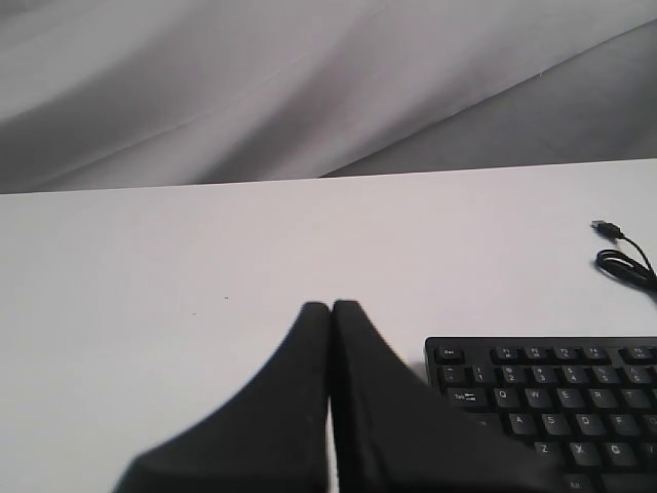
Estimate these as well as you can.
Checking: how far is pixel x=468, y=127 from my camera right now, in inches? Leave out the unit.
32.9
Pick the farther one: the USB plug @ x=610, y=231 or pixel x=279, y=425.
USB plug @ x=610, y=231
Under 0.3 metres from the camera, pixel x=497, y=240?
Nope.
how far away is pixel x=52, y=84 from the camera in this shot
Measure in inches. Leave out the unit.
26.7
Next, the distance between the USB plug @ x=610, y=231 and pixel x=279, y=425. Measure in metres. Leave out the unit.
0.508
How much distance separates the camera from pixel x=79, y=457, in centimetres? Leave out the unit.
32.8
